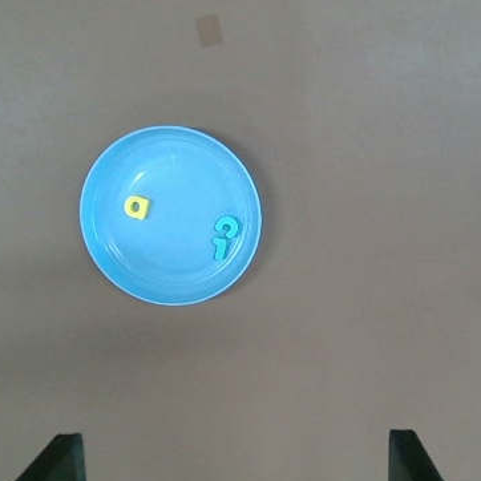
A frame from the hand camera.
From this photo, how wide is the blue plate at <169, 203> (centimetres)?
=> about 19.6 cm
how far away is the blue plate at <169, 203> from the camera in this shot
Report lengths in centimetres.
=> about 57.4 cm
